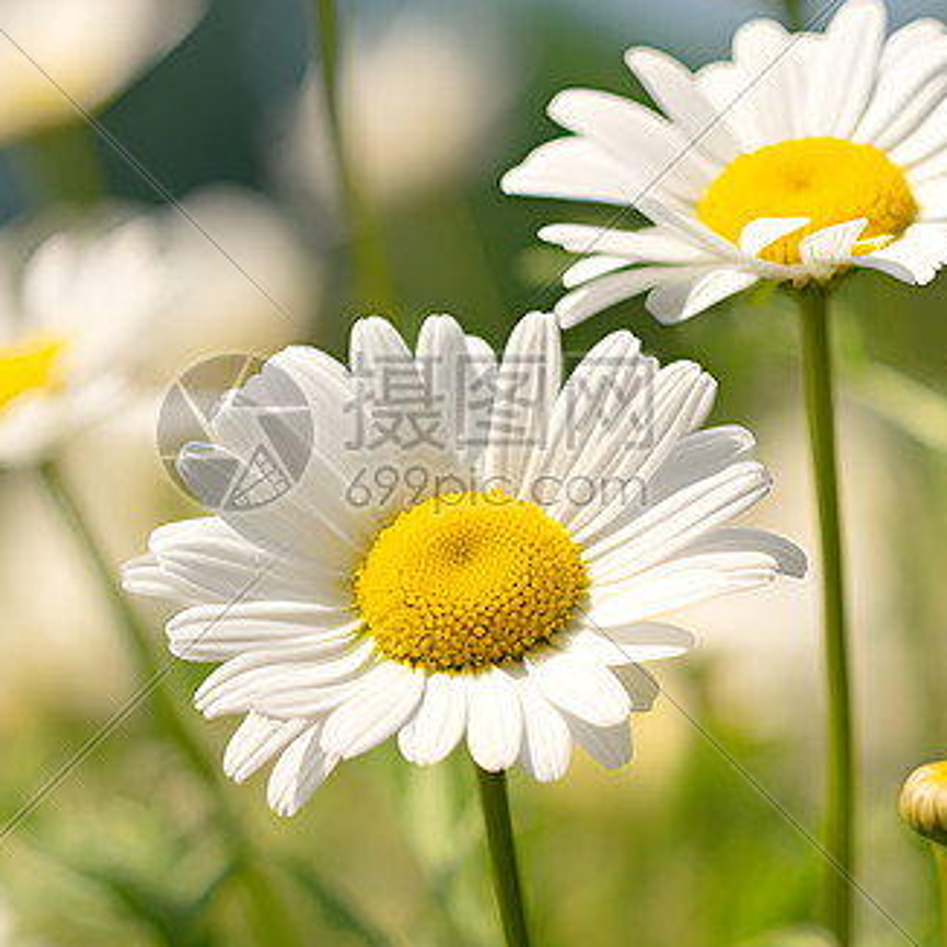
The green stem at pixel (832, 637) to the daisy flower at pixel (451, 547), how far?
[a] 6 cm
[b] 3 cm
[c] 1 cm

b

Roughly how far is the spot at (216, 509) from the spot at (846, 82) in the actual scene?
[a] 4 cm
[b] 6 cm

b

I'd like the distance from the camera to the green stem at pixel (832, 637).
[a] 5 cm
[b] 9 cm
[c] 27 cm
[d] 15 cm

d

